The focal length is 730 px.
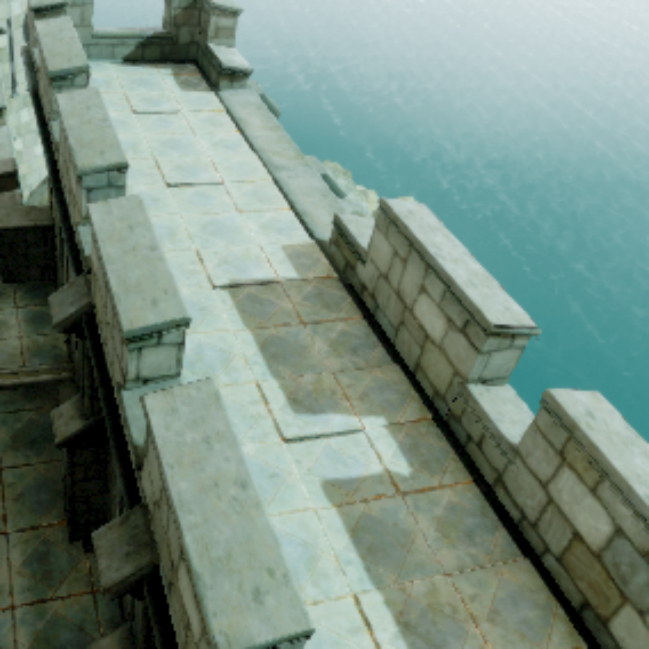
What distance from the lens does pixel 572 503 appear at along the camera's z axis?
6.66m

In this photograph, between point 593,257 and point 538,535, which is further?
point 593,257

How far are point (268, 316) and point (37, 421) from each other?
6.20 metres

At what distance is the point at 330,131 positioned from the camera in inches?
3102

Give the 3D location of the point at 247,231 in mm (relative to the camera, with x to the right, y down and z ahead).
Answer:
(-1144, -1330, 10433)

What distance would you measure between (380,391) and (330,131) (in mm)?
73541

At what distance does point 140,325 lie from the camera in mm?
6441

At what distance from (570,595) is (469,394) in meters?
2.03

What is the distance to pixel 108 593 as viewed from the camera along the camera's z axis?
19.6 feet

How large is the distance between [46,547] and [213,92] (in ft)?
29.0

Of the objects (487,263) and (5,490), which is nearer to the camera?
(5,490)

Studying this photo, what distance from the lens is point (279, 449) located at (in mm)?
7420

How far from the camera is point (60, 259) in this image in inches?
555

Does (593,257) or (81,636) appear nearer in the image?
(81,636)

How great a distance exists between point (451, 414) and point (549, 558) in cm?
174

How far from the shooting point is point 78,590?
34.7ft

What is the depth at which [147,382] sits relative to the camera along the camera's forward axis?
22.8 feet

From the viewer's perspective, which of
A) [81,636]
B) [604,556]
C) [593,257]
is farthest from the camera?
[593,257]

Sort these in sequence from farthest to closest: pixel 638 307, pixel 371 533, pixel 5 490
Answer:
pixel 638 307 > pixel 5 490 > pixel 371 533

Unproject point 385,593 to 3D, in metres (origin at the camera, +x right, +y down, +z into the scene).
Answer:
(0.47, 2.29, 6.45)

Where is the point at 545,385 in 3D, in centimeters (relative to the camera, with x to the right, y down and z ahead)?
(1475, 418, 5419)

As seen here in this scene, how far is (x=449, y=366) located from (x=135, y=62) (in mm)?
10030

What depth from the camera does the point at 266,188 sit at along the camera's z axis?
1150cm
